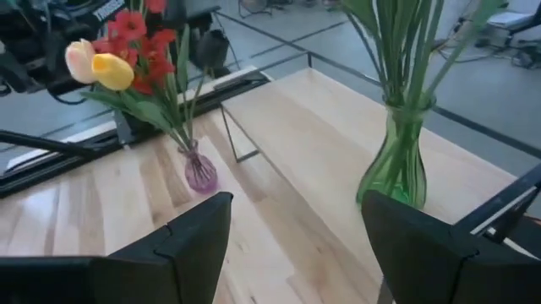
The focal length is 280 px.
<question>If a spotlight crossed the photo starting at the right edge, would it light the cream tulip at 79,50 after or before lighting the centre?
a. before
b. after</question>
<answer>b.</answer>
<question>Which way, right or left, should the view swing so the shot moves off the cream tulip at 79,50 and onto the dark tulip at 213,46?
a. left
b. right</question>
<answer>b.</answer>
